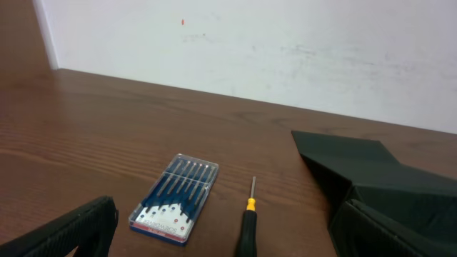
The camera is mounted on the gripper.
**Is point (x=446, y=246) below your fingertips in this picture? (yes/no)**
Yes.

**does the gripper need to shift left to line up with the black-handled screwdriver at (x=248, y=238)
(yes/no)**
No.

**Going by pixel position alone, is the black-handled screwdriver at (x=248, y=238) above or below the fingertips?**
Below.

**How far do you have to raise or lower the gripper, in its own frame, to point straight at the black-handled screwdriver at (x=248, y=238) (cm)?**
15.0 cm down.

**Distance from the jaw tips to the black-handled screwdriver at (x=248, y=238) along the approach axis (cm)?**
~10.7 cm.

